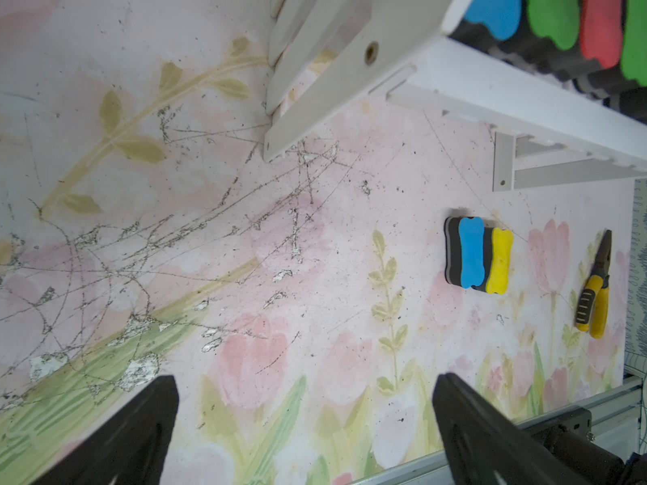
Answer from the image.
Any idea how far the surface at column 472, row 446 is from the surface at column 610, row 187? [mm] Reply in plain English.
The surface at column 472, row 446 and the surface at column 610, row 187 sit about 600 mm from each other.
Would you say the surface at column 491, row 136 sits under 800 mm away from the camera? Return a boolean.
true
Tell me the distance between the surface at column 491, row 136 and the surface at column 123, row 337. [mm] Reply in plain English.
The surface at column 491, row 136 and the surface at column 123, row 337 are 416 mm apart.
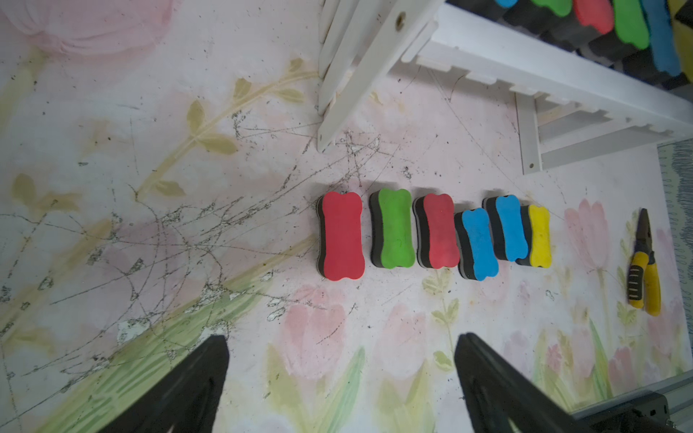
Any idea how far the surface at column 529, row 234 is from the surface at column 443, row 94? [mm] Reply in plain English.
The surface at column 529, row 234 and the surface at column 443, row 94 sit about 190 mm from each other.
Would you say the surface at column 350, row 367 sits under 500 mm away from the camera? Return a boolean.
true
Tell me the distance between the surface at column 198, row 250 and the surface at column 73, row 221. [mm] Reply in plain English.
The surface at column 198, row 250 and the surface at column 73, row 221 are 79 mm apart.
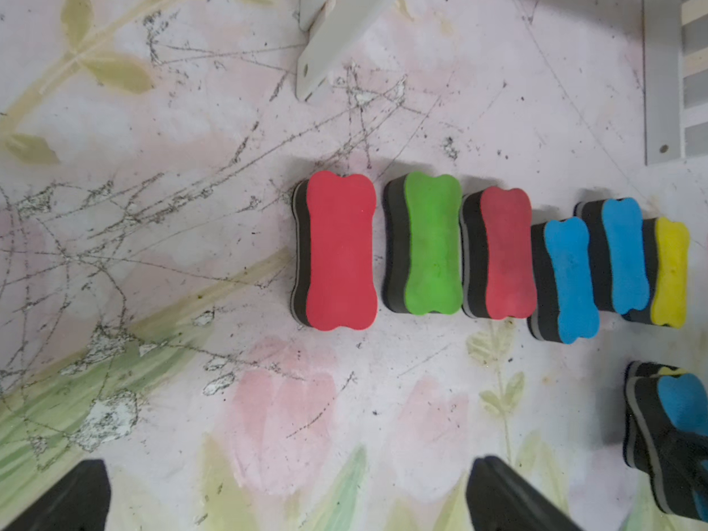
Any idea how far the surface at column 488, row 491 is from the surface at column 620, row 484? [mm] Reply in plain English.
The surface at column 488, row 491 and the surface at column 620, row 484 sit about 280 mm from each other.
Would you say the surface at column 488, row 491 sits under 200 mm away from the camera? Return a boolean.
true
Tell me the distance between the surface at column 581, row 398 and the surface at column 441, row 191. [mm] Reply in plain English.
The surface at column 581, row 398 and the surface at column 441, row 191 are 179 mm apart.
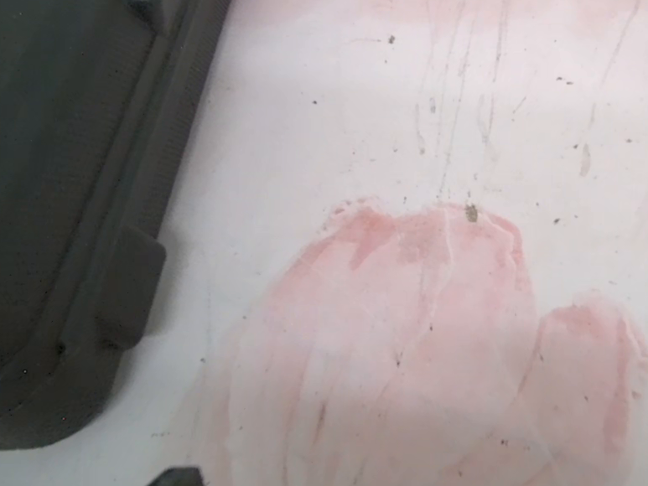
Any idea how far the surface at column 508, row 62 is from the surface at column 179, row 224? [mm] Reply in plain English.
The surface at column 508, row 62 and the surface at column 179, row 224 sit about 130 mm from each other.
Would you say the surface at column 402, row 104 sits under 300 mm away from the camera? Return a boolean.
true
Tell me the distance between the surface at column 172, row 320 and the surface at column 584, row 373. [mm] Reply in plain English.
The surface at column 172, row 320 and the surface at column 584, row 373 are 119 mm apart.
